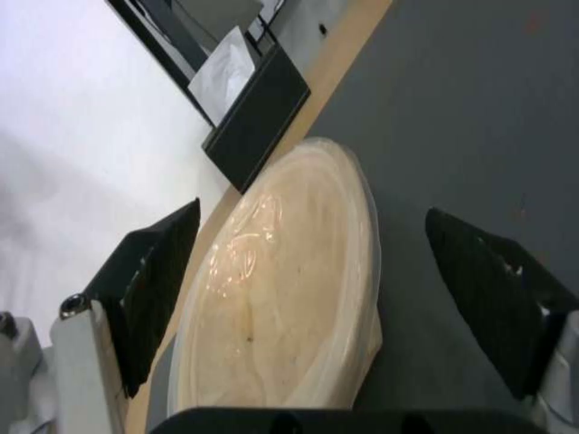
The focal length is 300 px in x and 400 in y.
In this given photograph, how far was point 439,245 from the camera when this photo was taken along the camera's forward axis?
0.111m

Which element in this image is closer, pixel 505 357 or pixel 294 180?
pixel 505 357

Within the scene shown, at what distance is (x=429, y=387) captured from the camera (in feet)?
0.457

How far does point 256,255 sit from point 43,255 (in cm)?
56.6

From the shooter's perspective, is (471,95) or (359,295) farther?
(471,95)

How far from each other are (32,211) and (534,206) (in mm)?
745

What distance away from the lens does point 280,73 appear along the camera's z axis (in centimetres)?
52.0

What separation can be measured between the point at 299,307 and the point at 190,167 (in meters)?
0.515

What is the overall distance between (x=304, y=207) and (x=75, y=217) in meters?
0.573

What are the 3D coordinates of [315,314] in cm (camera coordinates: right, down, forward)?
(1.6, 4.4, 18.1)

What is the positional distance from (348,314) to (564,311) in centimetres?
5.5

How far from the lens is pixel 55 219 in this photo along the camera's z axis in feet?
1.875

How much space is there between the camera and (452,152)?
203 mm

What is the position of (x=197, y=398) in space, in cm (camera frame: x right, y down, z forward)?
(-5.1, 7.5, 16.1)

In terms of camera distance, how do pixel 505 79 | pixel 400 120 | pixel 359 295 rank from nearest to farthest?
pixel 359 295 → pixel 505 79 → pixel 400 120

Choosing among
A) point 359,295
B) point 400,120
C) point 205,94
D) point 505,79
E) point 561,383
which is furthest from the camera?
point 205,94

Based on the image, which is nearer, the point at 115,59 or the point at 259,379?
the point at 259,379

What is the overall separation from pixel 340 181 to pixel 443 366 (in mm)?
84

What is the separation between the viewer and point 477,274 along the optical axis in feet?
0.301

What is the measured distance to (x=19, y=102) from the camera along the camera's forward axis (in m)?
0.528

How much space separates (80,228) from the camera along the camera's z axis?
0.587 meters

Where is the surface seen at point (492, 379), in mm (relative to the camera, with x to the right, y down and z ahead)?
(86, 51, 122)

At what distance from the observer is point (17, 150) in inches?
21.16
